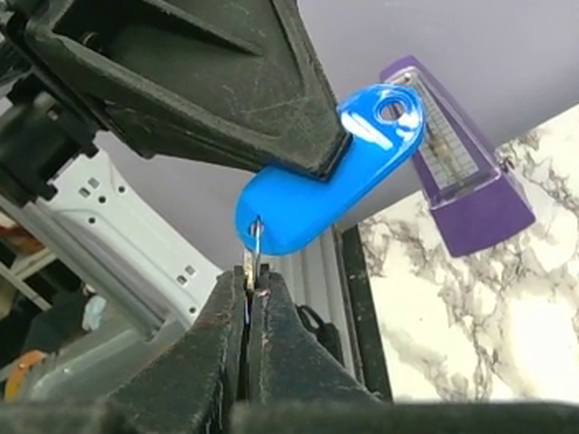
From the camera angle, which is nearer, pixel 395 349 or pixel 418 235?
pixel 395 349

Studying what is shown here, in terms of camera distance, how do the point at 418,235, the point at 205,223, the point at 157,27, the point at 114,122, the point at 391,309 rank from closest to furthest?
the point at 157,27, the point at 114,122, the point at 391,309, the point at 418,235, the point at 205,223

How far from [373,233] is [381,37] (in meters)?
0.233

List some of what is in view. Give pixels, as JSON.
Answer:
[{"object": "keyring", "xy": [314, 207]}]

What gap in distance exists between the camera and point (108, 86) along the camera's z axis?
0.518 feet

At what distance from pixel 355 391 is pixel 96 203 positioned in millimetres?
450

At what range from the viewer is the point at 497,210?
64.5 cm

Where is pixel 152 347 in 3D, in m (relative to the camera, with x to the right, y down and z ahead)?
(-0.190, 0.181, 0.903)

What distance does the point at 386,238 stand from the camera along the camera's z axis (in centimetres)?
77.5

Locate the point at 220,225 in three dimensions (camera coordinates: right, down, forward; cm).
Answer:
(-9.3, 1.1, 87.1)

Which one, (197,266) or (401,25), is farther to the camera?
(401,25)

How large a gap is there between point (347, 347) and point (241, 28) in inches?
22.33

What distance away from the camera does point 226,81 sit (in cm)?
15.2

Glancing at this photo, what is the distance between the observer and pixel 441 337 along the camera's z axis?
620mm

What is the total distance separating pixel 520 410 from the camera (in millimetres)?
35

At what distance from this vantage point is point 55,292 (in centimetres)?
283.3

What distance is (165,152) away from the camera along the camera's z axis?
0.183m

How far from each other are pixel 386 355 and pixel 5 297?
2.398 meters
